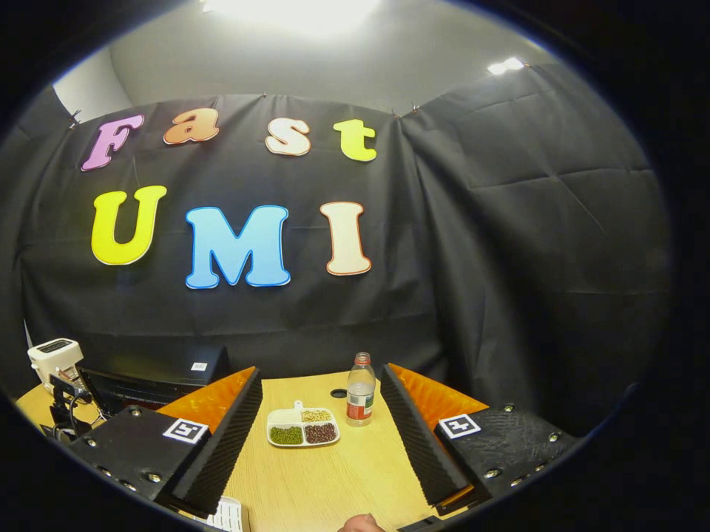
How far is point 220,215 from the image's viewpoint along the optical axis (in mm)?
655

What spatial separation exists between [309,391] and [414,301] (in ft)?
1.726

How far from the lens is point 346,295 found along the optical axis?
79.4 cm

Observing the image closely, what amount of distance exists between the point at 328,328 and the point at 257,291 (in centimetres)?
26.9

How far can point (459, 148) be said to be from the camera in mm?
773

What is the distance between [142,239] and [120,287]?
204 mm

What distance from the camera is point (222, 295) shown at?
2.103 feet

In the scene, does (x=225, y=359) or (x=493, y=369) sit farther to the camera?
(x=493, y=369)

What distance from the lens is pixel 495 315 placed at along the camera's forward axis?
66.1 cm

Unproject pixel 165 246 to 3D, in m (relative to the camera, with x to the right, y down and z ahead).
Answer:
(-0.592, -0.076, 0.575)

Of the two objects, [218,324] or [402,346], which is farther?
[402,346]

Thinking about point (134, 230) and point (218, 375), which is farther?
point (134, 230)

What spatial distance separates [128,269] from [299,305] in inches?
23.92

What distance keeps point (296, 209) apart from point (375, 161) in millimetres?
441

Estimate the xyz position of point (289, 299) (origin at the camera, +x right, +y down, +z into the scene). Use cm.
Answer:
(-20.4, 12.1, 71.9)

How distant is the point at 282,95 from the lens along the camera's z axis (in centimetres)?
80.5

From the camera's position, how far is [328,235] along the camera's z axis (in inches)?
31.21

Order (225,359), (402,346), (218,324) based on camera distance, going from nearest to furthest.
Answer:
(225,359) < (218,324) < (402,346)

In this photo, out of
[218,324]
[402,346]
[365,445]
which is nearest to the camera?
[365,445]

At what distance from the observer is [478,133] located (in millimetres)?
687

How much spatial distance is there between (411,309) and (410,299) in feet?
0.137

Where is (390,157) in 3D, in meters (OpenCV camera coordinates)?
(0.176, -0.546, 0.953)

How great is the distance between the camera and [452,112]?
0.777 metres
